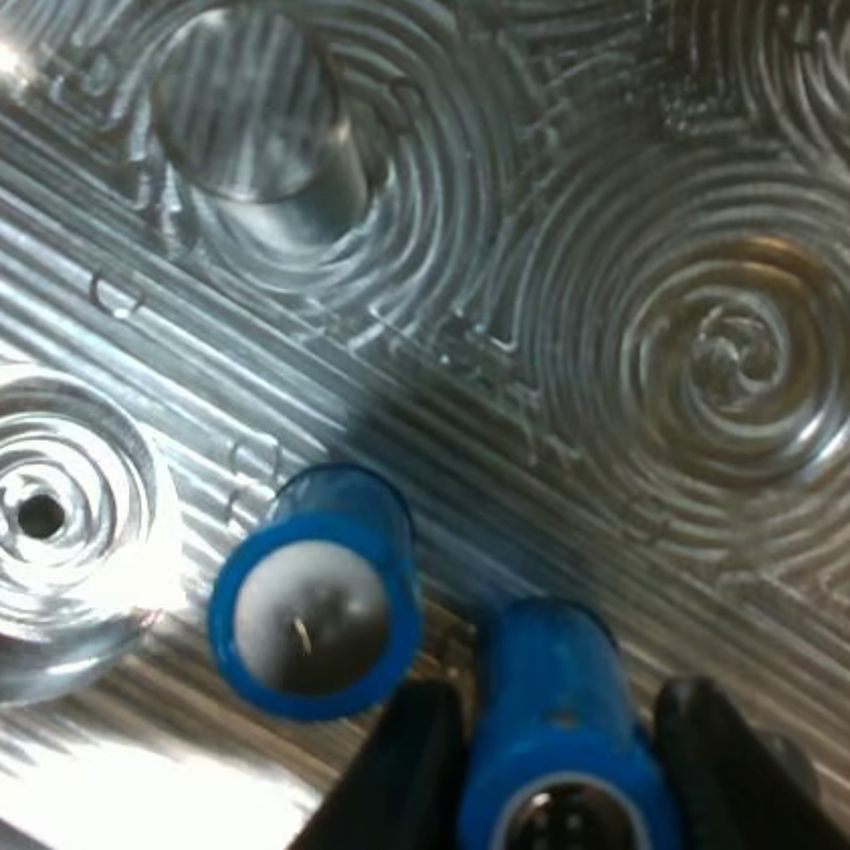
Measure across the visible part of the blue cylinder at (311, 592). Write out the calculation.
Physical size ≈ 1.8 cm
Edge pixels: (213, 592), (418, 592)
Size in pixels = 418 - 213 = 205 px
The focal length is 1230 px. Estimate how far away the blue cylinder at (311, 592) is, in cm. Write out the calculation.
Depth = focal length · physical size / size in pixels = 1230 · 1.8 / 205 = 10.8 cm
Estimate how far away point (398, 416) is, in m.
0.15
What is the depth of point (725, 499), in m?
0.15
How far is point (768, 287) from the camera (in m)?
0.15
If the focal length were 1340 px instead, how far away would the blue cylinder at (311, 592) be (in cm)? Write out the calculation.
Depth = focal length · physical size / size in pixels = 1340 · 1.8 / 205 = 11.8 cm
